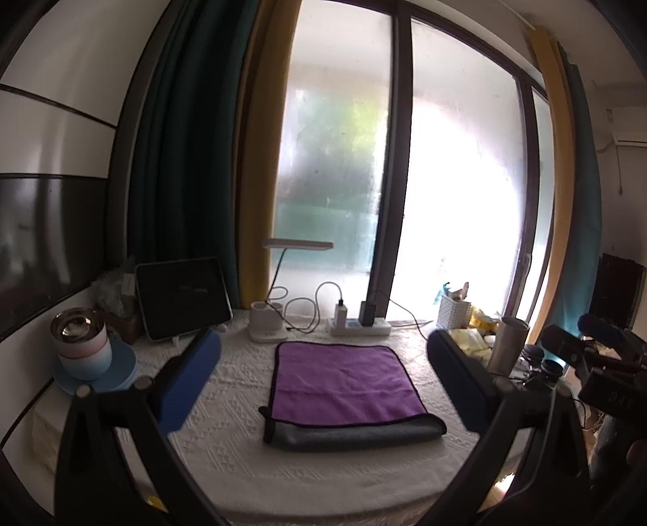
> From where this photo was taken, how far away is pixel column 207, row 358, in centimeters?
Approximately 9 cm
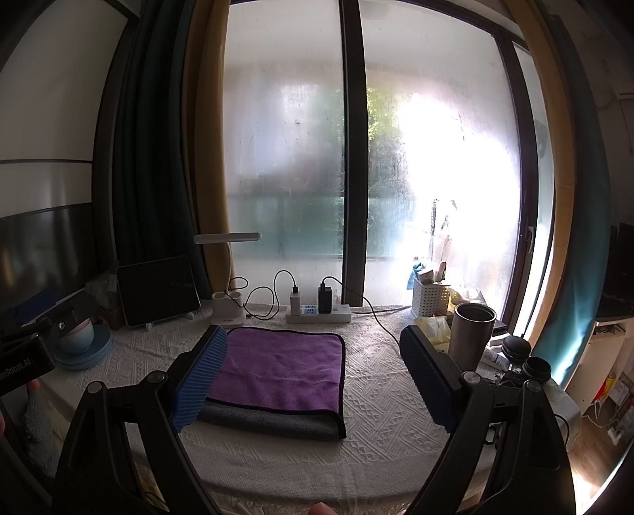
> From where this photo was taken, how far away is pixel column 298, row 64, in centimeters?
Approximately 70 cm
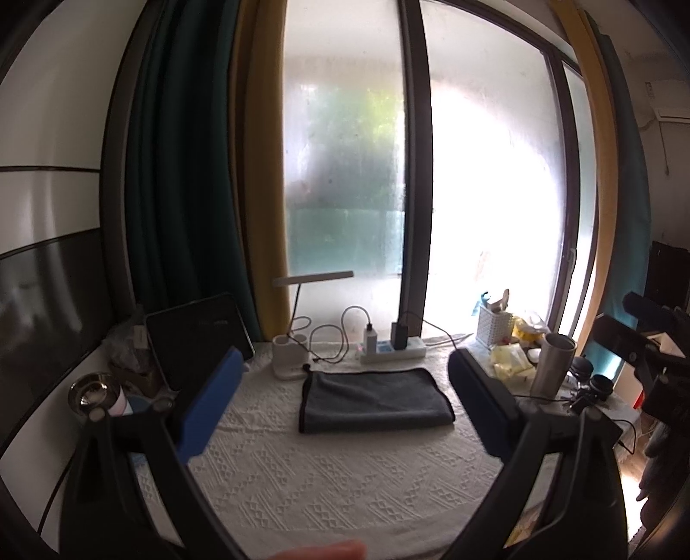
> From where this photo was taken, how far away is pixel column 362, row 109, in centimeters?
Approximately 70 cm
